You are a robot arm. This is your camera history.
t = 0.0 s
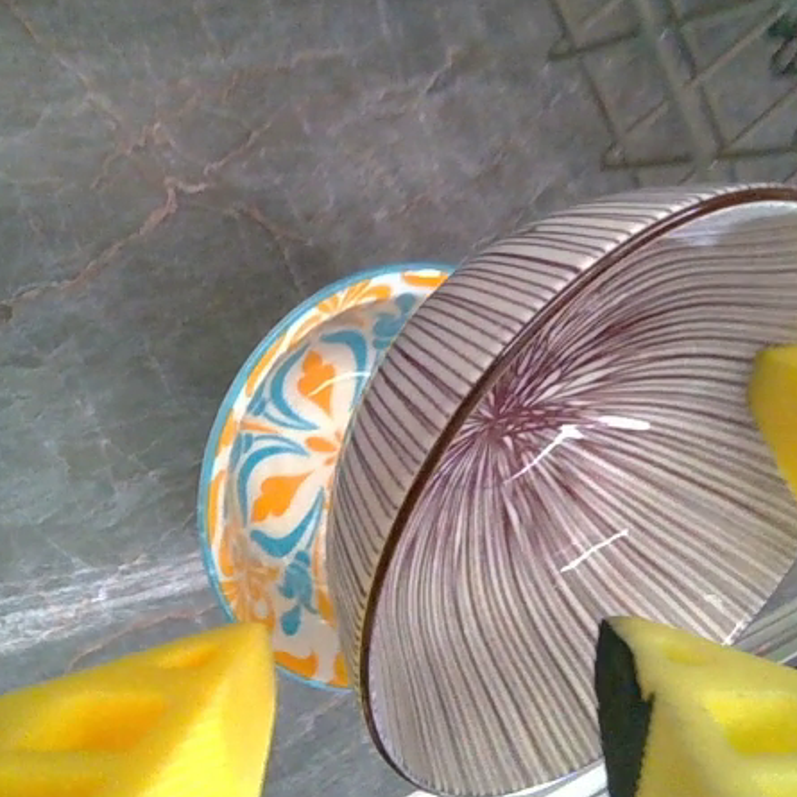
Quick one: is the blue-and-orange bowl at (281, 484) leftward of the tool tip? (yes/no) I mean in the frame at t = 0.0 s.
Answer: yes
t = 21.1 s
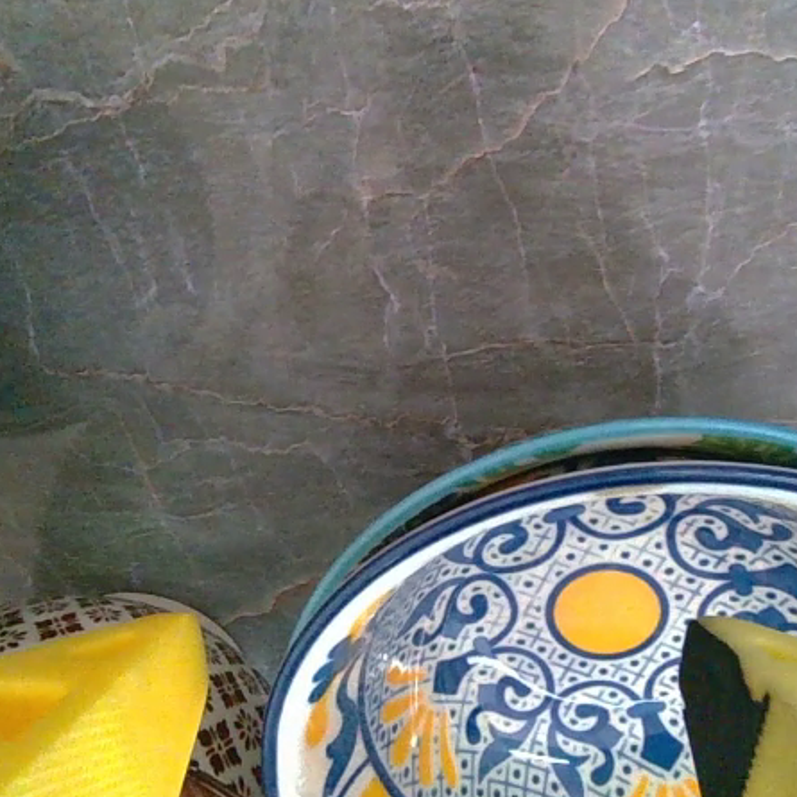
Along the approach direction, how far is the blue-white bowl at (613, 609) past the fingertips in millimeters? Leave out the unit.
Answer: 44
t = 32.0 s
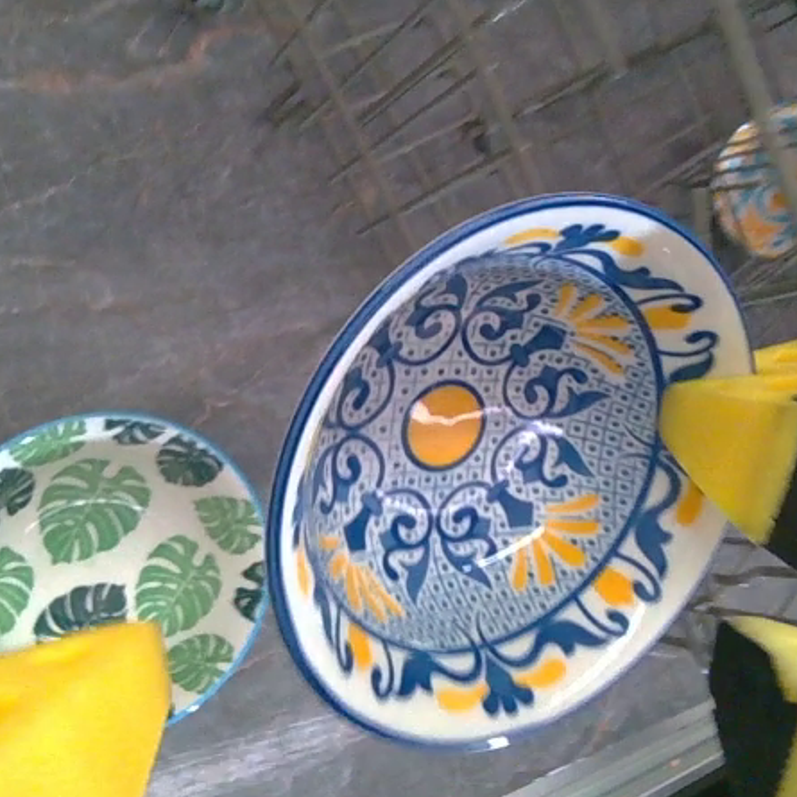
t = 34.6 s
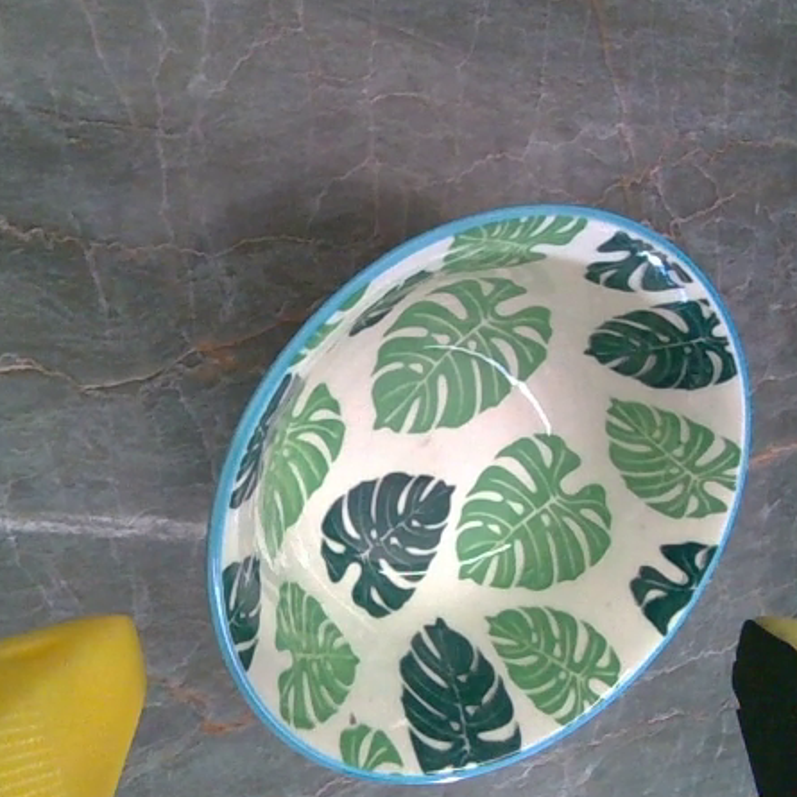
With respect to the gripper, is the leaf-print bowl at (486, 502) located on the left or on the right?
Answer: right
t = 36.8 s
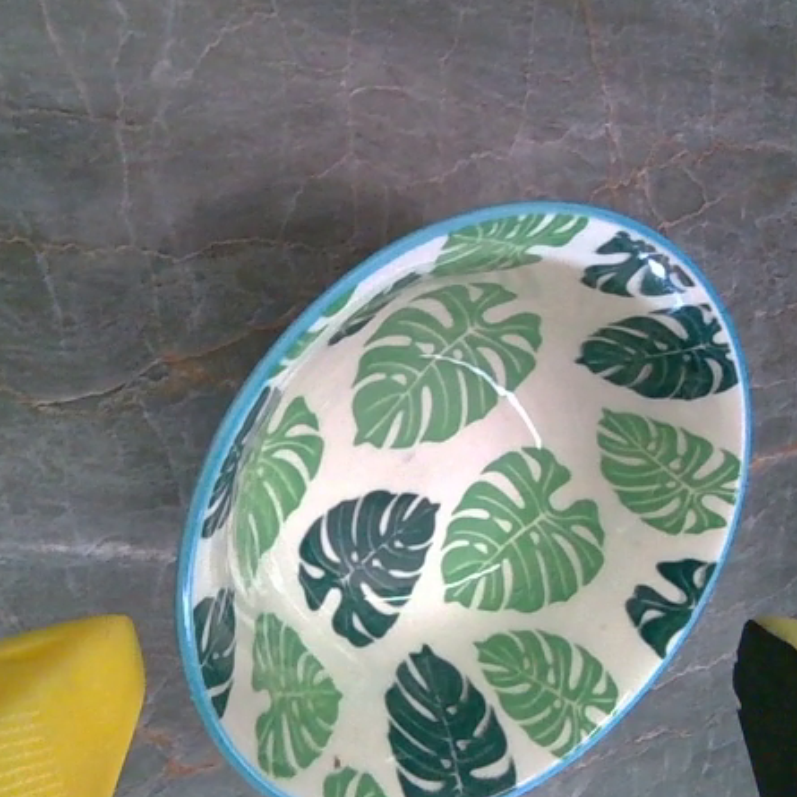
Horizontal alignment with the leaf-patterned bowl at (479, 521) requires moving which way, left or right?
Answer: right
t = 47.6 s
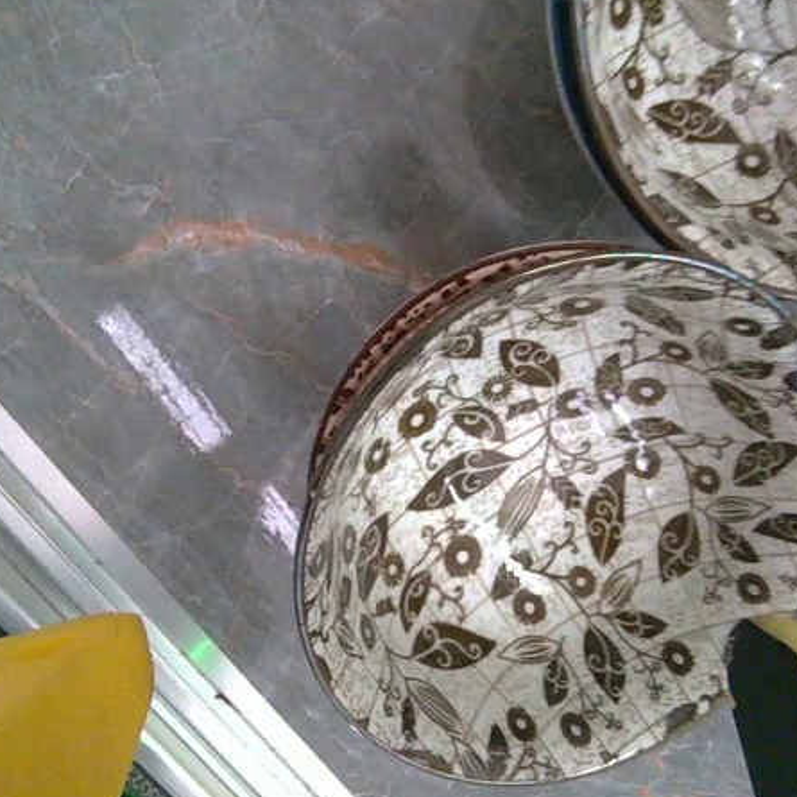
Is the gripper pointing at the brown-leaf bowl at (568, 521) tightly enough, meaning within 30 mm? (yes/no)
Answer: no
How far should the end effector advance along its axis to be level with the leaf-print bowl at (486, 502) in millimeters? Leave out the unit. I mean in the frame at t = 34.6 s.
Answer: 90
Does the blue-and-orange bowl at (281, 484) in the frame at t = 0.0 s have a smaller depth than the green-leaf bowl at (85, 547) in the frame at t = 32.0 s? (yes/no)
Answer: yes
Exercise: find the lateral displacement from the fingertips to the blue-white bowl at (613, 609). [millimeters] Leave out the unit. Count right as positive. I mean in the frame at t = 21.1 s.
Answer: 38
